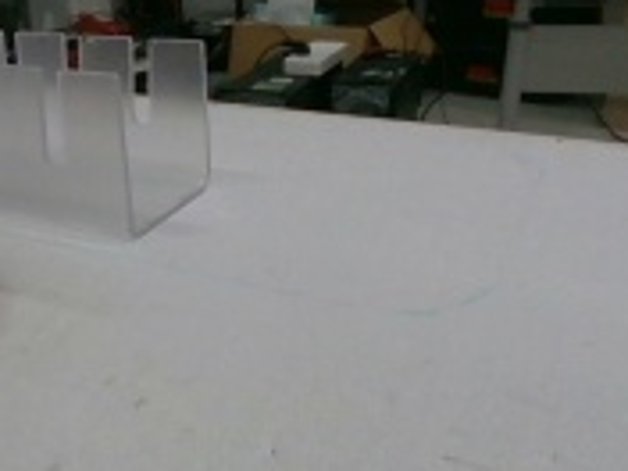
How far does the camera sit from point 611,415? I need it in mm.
213 millimeters
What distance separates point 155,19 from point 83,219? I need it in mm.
3066 millimeters
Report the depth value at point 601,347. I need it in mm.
243 millimeters
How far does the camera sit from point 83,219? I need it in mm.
312 millimeters
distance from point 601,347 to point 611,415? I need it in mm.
34 millimeters
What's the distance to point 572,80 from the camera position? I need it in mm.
1804 millimeters
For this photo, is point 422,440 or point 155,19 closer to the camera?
point 422,440
